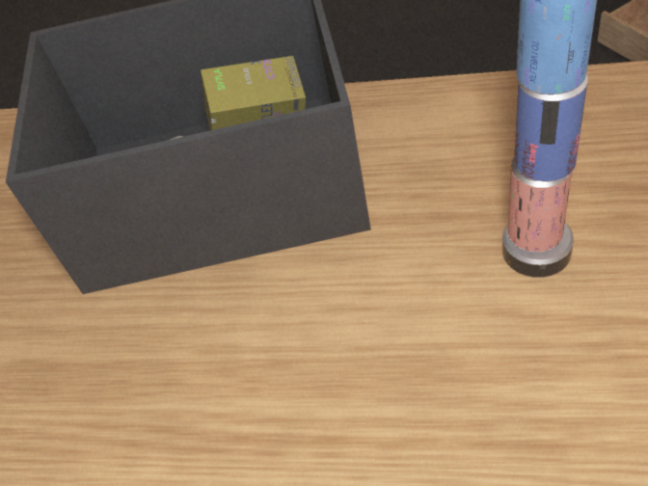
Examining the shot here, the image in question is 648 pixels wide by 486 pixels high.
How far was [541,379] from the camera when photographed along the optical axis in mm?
842

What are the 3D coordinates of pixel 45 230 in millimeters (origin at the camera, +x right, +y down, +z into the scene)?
(-339, -15, 925)

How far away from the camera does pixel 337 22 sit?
2.458m

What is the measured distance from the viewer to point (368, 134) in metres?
1.139

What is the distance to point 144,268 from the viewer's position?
39.59 inches

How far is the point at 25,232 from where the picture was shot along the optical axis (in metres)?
1.119

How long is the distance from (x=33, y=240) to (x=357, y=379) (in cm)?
54.0

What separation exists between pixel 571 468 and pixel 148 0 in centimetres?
240.6

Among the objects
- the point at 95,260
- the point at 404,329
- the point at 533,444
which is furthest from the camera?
the point at 95,260

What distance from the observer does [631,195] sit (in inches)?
38.89

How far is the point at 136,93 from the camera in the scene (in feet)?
3.752

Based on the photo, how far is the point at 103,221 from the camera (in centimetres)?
92.8

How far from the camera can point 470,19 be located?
2.360m

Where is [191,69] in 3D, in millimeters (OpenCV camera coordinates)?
(-198, -258, 1128)

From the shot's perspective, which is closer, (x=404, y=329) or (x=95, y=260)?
(x=404, y=329)

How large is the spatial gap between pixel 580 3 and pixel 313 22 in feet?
1.723

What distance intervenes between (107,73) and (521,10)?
0.657m

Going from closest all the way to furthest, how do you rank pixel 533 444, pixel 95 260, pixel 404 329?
pixel 533 444
pixel 404 329
pixel 95 260

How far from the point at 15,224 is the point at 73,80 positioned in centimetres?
23.1

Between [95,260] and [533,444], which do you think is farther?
[95,260]

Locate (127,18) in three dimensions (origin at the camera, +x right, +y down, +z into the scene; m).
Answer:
(-0.272, -0.311, 1.049)

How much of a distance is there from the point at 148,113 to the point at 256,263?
0.334 m
